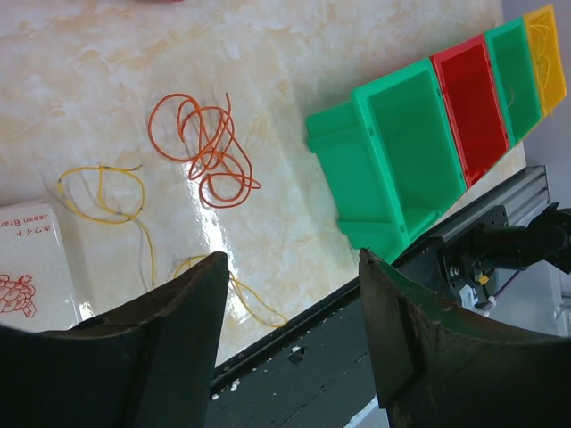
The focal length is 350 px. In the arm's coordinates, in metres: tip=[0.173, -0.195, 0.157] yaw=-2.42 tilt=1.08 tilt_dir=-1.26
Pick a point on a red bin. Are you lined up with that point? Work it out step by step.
Red bin: at (462, 67)
Where the gripper would land if lowered straight down: (180, 250)
Gap right in the image ≈ 0.314 m
Gap up in the image ≈ 0.214 m
Image right, in the arm's axes = (cos(yaw), sin(yaw)) = (cos(-2.42), sin(-2.42)) = (-0.751, -0.661)
Image up, in the arm's axes = (-sin(yaw), cos(yaw)) = (0.661, -0.751)
Move = gap right × image right + gap up × image up = 0.314 × (-0.751, -0.661) + 0.214 × (0.661, -0.751) = (-0.094, -0.368) m
Target = tip + move = (0.173, -0.195) + (-0.094, -0.368) = (0.079, -0.563) m
Length of the move = √((-0.094)² + (-0.368)²) = 0.380 m
Lined up (within 0.02 m)? 0.380 ≥ 0.02, so no
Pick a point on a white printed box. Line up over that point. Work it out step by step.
White printed box: at (38, 302)
Where the gripper would land if lowered straight down: (180, 250)
Gap right in the image ≈ -0.088 m
Gap up in the image ≈ -0.026 m
Image right, in the arm's axes = (cos(yaw), sin(yaw)) = (cos(-2.42), sin(-2.42)) = (-0.751, -0.661)
Image up, in the arm's axes = (-sin(yaw), cos(yaw)) = (0.661, -0.751)
Move = gap right × image right + gap up × image up = -0.088 × (-0.751, -0.661) + (-0.026) × (0.661, -0.751) = (0.049, 0.078) m
Target = tip + move = (0.173, -0.195) + (0.049, 0.078) = (0.222, -0.117) m
Length of the move = √(0.049² + 0.078²) = 0.092 m
Lined up before the move (within 0.02 m)? 0.092 ≥ 0.02, so no
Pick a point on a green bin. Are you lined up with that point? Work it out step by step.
Green bin: at (376, 152)
Where the gripper would land if lowered straight down: (180, 250)
Gap right in the image ≈ 0.130 m
Gap up in the image ≈ 0.078 m
Image right, in the arm's axes = (cos(yaw), sin(yaw)) = (cos(-2.42), sin(-2.42)) = (-0.751, -0.661)
Image up, in the arm's axes = (-sin(yaw), cos(yaw)) = (0.661, -0.751)
Move = gap right × image right + gap up × image up = 0.130 × (-0.751, -0.661) + 0.078 × (0.661, -0.751) = (-0.046, -0.145) m
Target = tip + move = (0.173, -0.195) + (-0.046, -0.145) = (0.127, -0.340) m
Length of the move = √((-0.046)² + (-0.145)²) = 0.152 m
Lined up (within 0.02 m)? 0.152 ≥ 0.02, so no
